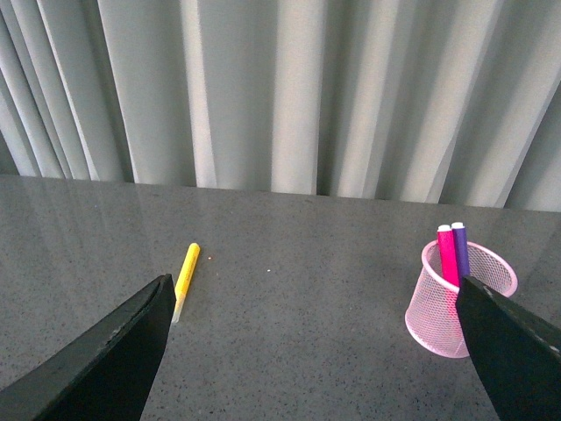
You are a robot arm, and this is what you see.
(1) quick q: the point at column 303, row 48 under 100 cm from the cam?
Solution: Yep.
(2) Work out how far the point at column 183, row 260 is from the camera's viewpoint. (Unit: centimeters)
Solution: Approximately 48.7 cm.
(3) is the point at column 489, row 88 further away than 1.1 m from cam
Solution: Nope.
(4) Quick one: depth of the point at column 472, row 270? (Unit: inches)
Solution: Approximately 15.3 in.
